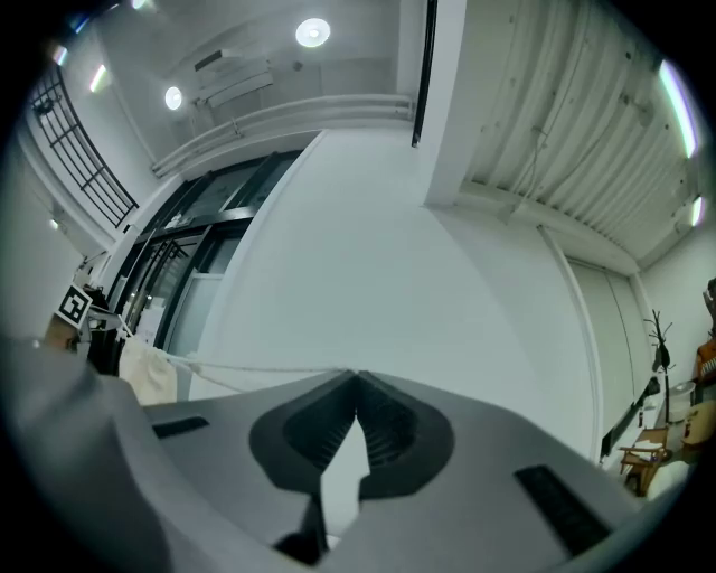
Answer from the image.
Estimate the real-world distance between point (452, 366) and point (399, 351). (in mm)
229 mm
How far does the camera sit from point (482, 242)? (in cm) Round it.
92 cm
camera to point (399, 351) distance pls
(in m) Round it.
0.64 m
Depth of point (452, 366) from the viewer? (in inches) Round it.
24 in
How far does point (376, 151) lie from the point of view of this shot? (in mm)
1581 mm
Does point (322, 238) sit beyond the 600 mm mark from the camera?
yes
